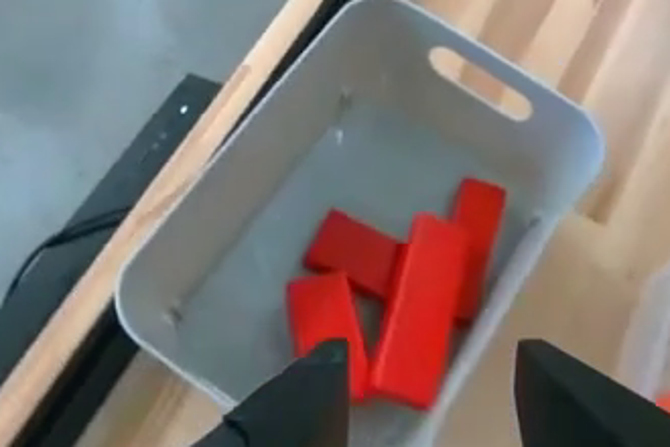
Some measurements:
Question: right or left: gripper position relative to the white bin at (x=364, y=139) in the photo?
Answer: right

Question: Which direction in the image, down or up, should the orange-red block at (x=319, y=295) be moved toward the white bin at (x=364, y=139)?
Answer: up

Question: Is the orange-red block at (x=319, y=295) to the right of the parallel jaws?
Answer: nope

